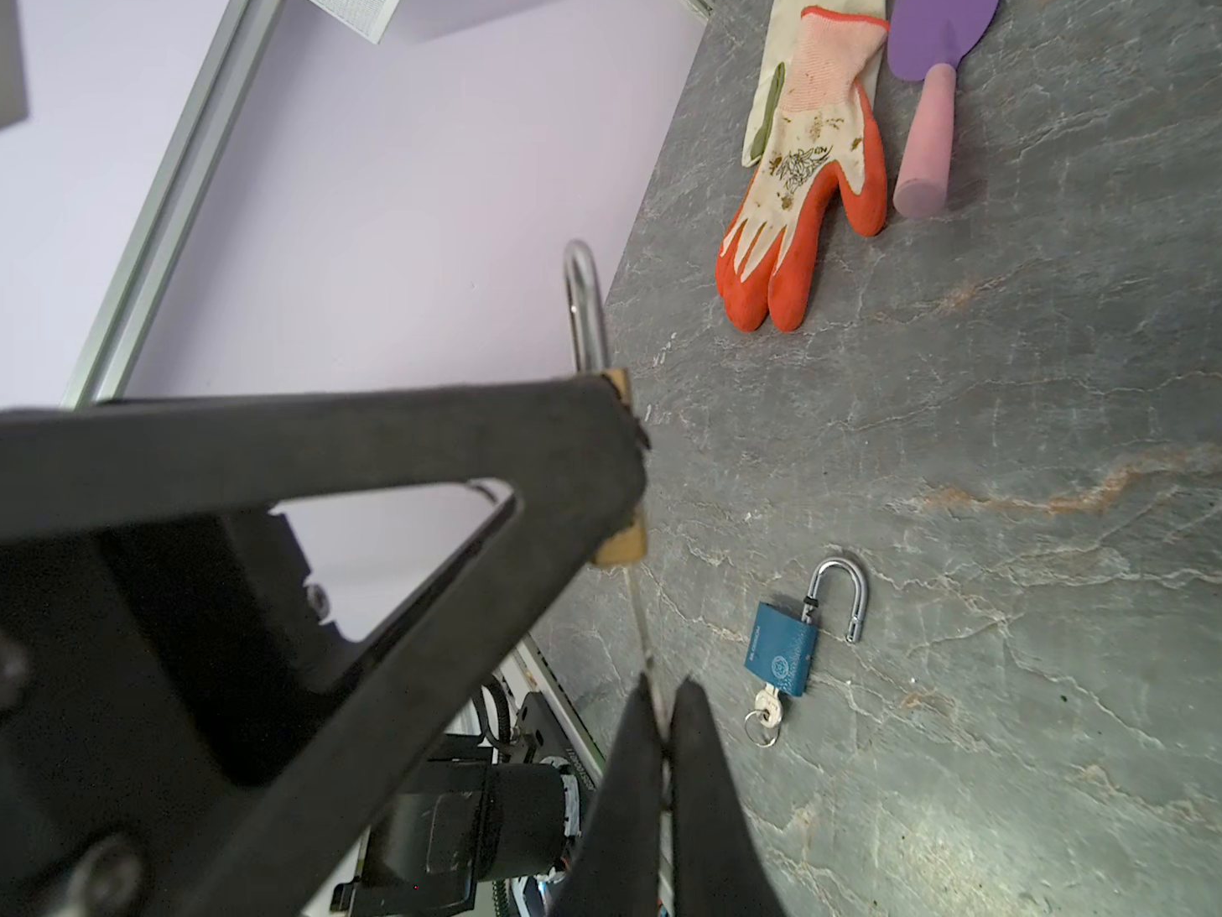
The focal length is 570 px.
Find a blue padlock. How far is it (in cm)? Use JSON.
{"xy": [784, 638], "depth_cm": 30.4}
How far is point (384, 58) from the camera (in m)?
0.554
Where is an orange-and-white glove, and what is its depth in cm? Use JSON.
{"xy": [824, 149], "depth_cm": 39.2}
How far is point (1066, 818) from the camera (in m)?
0.203
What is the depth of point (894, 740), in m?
0.256
